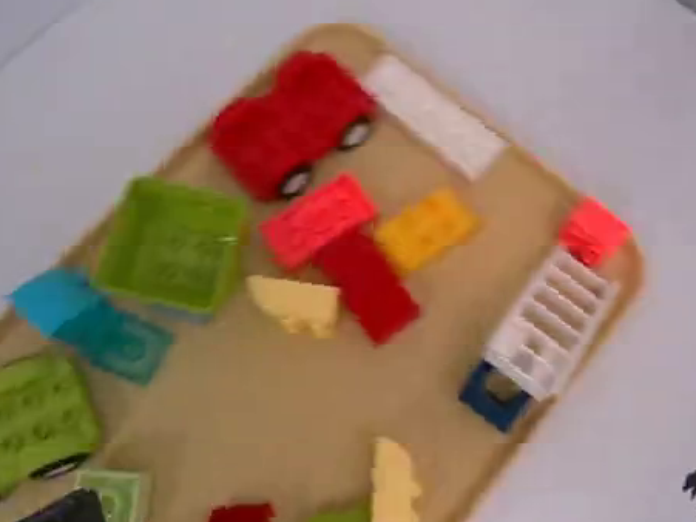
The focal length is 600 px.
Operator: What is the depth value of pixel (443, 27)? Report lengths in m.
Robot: Around 0.418 meters.
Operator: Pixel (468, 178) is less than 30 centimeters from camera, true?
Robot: Nope.
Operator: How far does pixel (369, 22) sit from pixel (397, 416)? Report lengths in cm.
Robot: I'd say 26.4 centimeters.
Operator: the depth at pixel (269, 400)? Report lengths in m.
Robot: Estimated at 0.340 meters.
